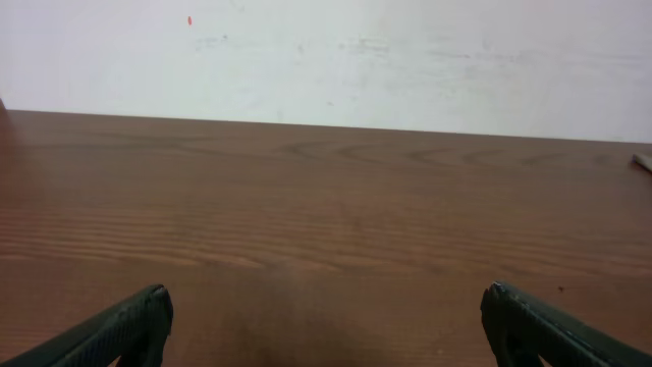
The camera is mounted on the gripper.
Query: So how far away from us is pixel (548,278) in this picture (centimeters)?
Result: It's about 33.2 cm away.
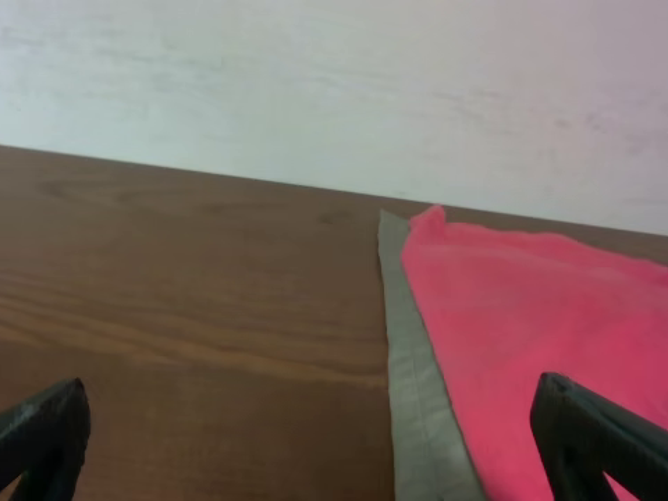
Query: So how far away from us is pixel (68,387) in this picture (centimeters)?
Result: It's about 8.7 cm away.
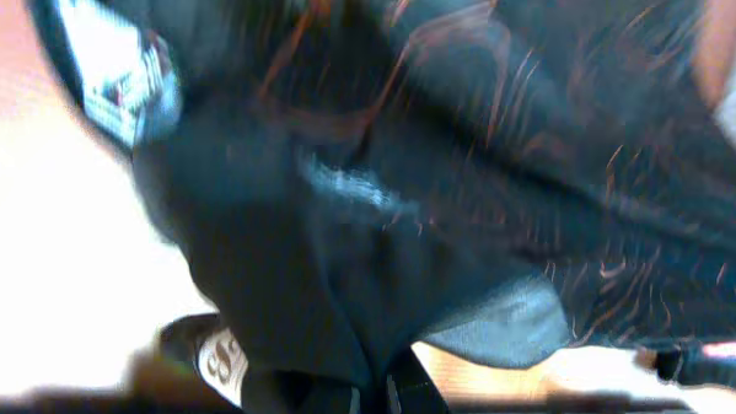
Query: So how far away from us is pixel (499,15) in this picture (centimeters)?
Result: It's about 37.4 cm away.
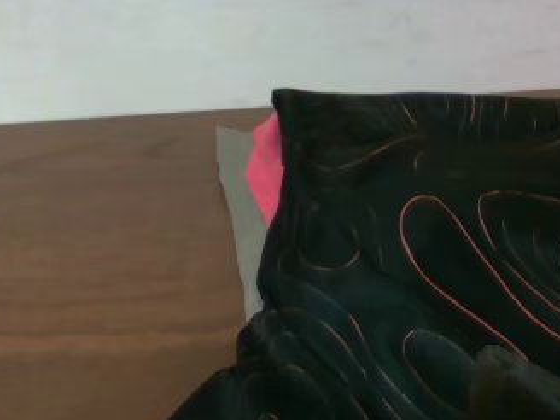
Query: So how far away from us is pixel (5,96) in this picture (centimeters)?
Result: It's about 55.7 cm away.
